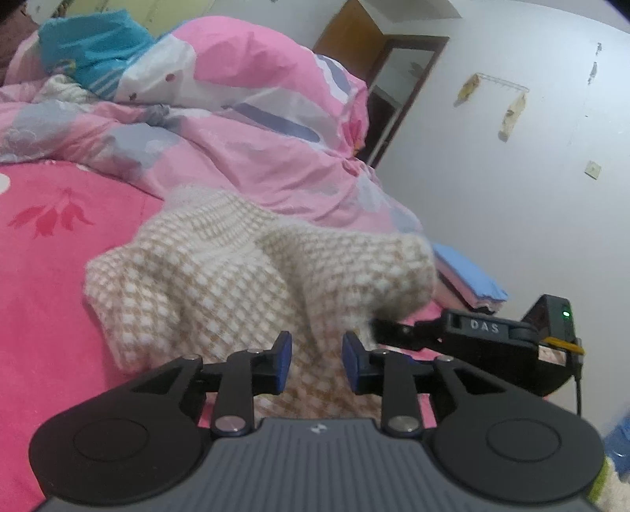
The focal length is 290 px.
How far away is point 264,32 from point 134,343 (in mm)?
789

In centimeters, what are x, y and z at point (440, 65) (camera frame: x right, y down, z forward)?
(98.1, -163.5, 177.3)

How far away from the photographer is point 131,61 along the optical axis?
0.450 m

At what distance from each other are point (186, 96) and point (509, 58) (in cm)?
206.0

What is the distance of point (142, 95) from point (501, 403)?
75.6 centimetres

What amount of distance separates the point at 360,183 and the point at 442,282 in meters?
0.328

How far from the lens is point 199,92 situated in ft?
1.828

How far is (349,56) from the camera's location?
217.2 cm

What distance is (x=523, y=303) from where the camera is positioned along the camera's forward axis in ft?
4.050

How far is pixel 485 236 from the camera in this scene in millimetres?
1453

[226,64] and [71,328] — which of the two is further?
[226,64]

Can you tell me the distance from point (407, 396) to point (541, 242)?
158.5 centimetres

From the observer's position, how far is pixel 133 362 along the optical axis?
0.179 meters

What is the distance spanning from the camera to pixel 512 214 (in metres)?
1.325

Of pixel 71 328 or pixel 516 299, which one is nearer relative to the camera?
pixel 71 328

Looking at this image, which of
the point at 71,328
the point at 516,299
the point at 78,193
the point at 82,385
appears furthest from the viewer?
the point at 516,299

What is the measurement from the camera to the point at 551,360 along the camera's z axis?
0.169 meters

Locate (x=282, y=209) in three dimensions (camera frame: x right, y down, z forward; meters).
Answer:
(-0.072, -0.124, 0.592)

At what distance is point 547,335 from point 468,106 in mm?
1992

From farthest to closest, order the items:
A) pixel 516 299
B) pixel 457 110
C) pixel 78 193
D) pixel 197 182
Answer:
pixel 457 110, pixel 516 299, pixel 197 182, pixel 78 193

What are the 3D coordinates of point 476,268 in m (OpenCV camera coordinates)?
(0.469, -0.003, 0.778)

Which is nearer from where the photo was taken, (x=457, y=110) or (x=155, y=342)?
(x=155, y=342)

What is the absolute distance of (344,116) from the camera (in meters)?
0.774
